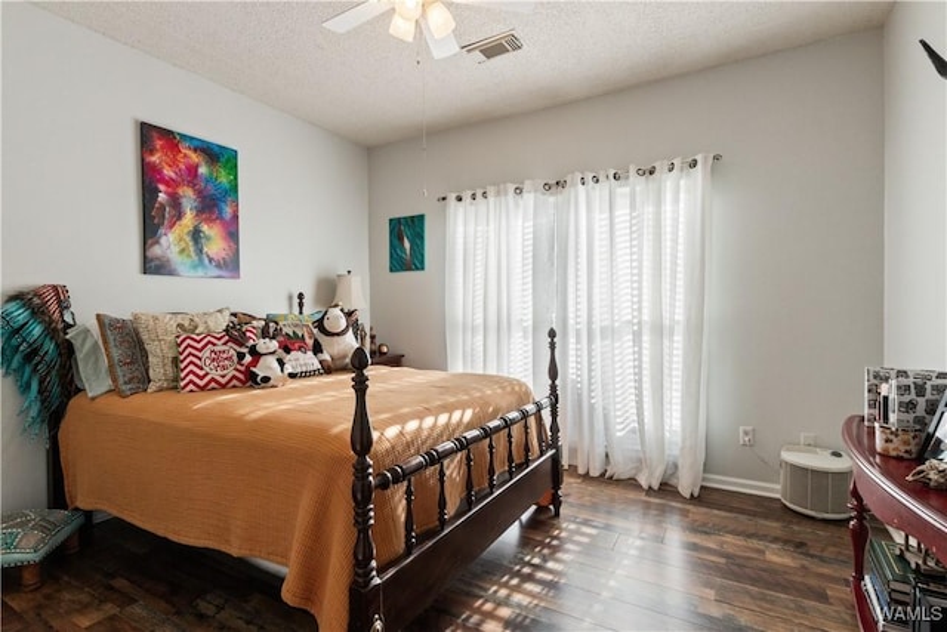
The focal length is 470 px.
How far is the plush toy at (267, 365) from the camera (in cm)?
251.0
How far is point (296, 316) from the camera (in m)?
3.156
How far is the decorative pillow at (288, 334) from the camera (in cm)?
301.1
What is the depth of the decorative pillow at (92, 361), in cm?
233.4
